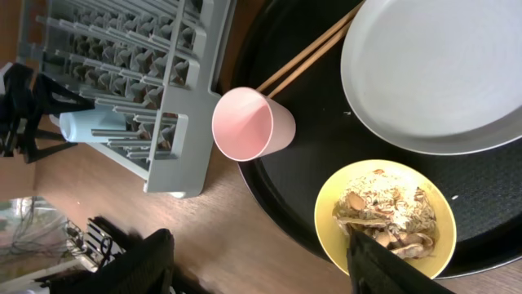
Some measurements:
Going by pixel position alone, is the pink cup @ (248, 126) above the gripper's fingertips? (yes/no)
Yes.
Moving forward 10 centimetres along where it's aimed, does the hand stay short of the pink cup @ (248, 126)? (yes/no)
yes
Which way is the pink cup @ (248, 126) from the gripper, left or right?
The pink cup @ (248, 126) is positioned to the gripper's left.
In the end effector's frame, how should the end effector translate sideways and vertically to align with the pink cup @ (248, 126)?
The sideways and vertical offset from the gripper's axis to the pink cup @ (248, 126) is 1.4 centimetres to the left and 3.9 centimetres down.
